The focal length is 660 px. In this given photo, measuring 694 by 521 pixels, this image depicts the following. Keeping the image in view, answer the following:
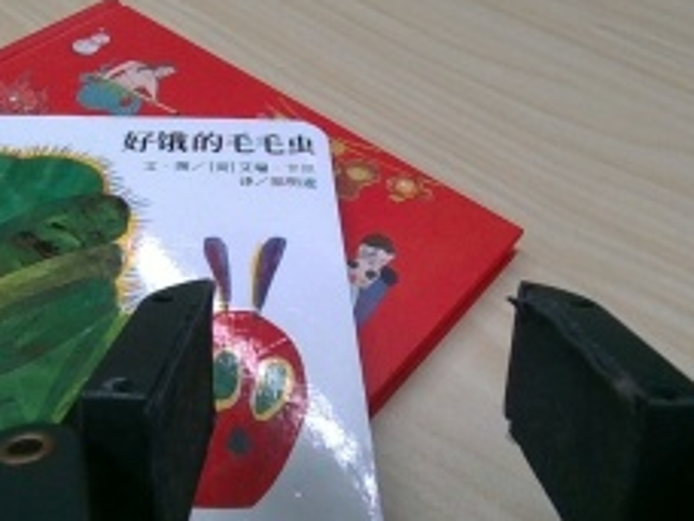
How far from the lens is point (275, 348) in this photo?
0.456ft

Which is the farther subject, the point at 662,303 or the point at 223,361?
the point at 662,303

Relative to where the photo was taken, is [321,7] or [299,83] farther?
[321,7]

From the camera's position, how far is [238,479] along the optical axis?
0.392ft

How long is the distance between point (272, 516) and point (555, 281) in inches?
4.29

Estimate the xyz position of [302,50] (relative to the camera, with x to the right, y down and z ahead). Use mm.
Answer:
(-17, -79, 251)

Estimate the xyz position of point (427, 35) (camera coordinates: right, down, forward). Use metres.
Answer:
(0.031, -0.088, 0.265)

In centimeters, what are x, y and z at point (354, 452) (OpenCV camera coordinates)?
(0.1, 3.7, 12.7)

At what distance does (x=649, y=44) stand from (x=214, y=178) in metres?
0.198

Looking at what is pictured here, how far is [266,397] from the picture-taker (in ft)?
0.431

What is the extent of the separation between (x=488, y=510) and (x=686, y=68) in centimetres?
20.2

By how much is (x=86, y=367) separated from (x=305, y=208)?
0.066 meters

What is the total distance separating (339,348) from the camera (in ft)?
0.464

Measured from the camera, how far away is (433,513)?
0.142 metres

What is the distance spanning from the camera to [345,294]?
151 millimetres

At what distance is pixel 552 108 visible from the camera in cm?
24.1

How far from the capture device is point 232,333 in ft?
0.458

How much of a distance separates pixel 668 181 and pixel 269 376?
15.5cm

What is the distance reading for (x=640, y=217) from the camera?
208mm

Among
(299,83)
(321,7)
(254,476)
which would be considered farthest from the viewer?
(321,7)

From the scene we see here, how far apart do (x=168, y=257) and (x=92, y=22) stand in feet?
0.416

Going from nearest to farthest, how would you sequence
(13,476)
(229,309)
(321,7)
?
(13,476), (229,309), (321,7)

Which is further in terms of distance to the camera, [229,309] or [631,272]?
[631,272]
